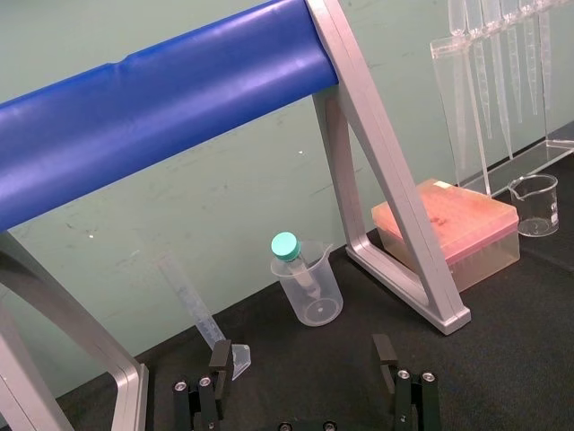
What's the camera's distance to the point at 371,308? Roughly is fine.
336mm
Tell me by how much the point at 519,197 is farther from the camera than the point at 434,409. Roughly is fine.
185mm
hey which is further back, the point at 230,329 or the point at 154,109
the point at 230,329
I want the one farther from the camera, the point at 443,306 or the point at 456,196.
the point at 456,196
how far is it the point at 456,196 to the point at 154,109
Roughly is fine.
263mm
